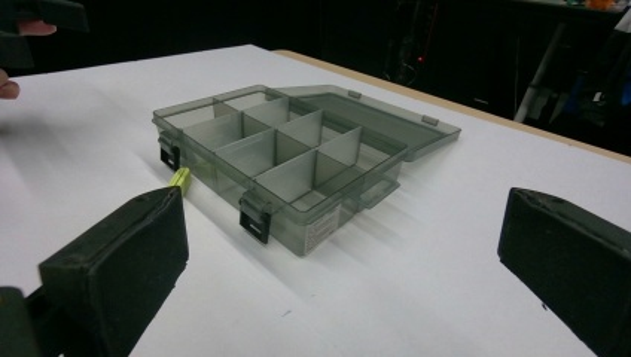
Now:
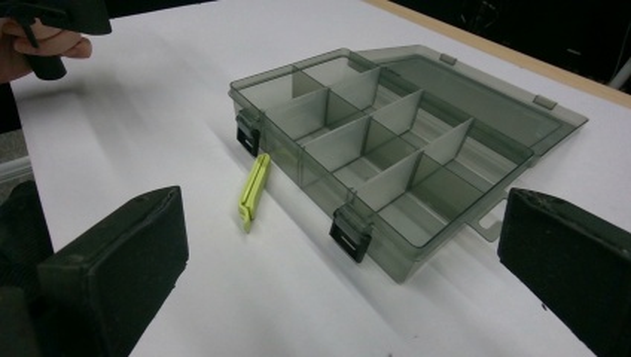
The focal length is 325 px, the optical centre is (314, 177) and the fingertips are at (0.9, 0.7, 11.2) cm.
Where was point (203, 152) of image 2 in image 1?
[126, 173]
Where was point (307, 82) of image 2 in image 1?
[225, 110]
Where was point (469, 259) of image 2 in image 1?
[363, 234]
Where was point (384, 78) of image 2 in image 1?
[294, 105]
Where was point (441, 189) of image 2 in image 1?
[336, 183]
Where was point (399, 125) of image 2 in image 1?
[307, 139]
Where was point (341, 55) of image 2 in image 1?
[258, 91]
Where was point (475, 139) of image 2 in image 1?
[367, 144]
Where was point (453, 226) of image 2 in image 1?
[334, 197]
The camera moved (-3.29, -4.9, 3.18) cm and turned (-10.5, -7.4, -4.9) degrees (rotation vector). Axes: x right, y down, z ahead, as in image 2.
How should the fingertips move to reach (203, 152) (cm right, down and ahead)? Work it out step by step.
Same point in image 1: (126, 173)
Lens distortion: small
With the camera's turn undone = (126, 173) rotated by (10.5, 7.4, 4.9) degrees = (178, 101)
Parallax in y = 101 - 152 = -51 px
Pixels from centre = 101 - 177 = -76 px
Depth = (focal length · move down - pixels from centre · move ahead) / parallax = (325 · (-4.9) - (-76) · 3.18) / (-51) = (-1592.5 - (-241.68)) / (-51) = -1350.82 / (-51) = 26.5 cm
Right of the camera ≈ -9.2 cm
Down from the camera ≈ -2.1 cm
Offset = (right, down, depth) - fingertips = (-9.2, -2.1, 26.5) - (0.9, 0.7, 11.2) = (-10.1, -2.8, 15.3) cm
Between the fingers? no
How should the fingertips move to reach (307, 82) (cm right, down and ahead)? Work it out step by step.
Same point in image 1: (225, 110)
Lens distortion: small
With the camera's turn undone = (225, 110) rotated by (10.5, 7.4, 4.9) degrees = (274, 41)
Parallax in y = 41 - 82 = -41 px
Pixels from centre = 41 - 177 = -136 px
Depth = (focal length · move down - pixels from centre · move ahead) / parallax = (325 · (-4.9) - (-136) · 3.18) / (-41) = (-1592.5 - (-432.48)) / (-41) = -1160.02 / (-41) = 28.3 cm
Right of the camera = (x - centre x) · depth / focal length = (307 - 314) · 28.3 / 325 = -0.6 cm
Down from the camera = (y - centre y) · depth / focal length = (82 - 177) · 28.3 / 325 = -8.3 cm
Offset = (right, down, depth) - fingertips = (-0.6, -8.3, 28.3) - (0.9, 0.7, 11.2) = (-1.5, -9.0, 17.1) cm
Between the fingers? no
